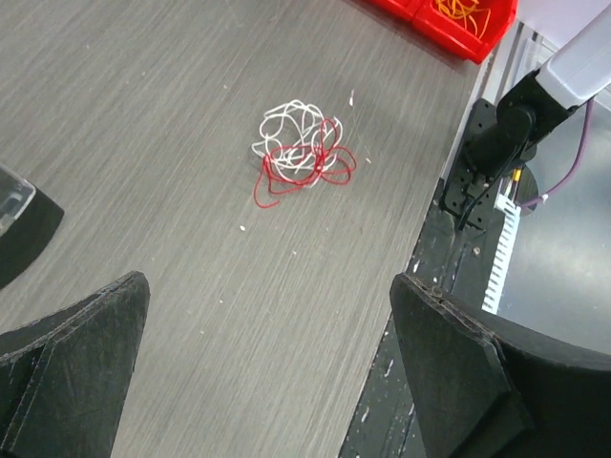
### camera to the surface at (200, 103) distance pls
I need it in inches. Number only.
18.2

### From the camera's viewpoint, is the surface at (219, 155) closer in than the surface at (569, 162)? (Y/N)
Y.

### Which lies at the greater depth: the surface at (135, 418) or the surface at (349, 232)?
surface at (349, 232)

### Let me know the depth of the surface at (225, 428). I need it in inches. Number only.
14.8

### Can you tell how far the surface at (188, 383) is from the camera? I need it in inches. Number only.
14.8

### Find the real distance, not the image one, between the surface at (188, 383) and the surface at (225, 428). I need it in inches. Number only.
2.1

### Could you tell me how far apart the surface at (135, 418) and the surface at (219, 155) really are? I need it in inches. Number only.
10.8

